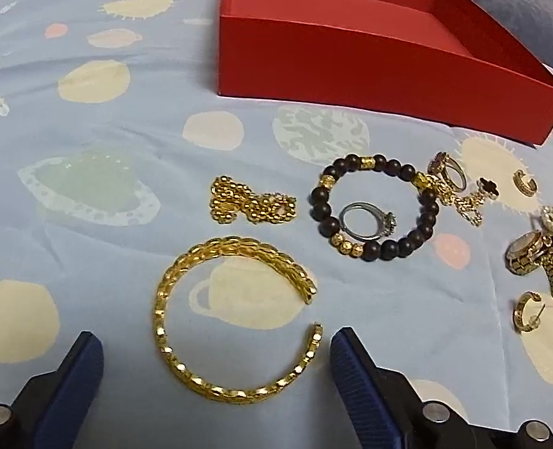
Operator: Say whether the gold watch at pixel (548, 261) sits closer to the lens than the point at (371, 98) does.
Robot: yes
Operator: Compared with the point at (80, 53), is the point at (526, 297) farther from the camera?
Robot: no
Operator: How much distance lies between the gold watch at pixel (548, 261) and the empty red box at pixel (347, 63), point to point?
Robot: Measured in 3D, the distance from the gold watch at pixel (548, 261) to the empty red box at pixel (347, 63) is 15.1 cm.
Operator: For my depth test, please say which of the point at (293, 289) and the point at (332, 76) is the farther object.
Robot: In this photo, of the point at (293, 289) and the point at (332, 76), the more distant one is the point at (332, 76).
Operator: I want to know how far the empty red box at pixel (347, 63) is from the camera.
Robot: The depth of the empty red box at pixel (347, 63) is 19.1 cm.
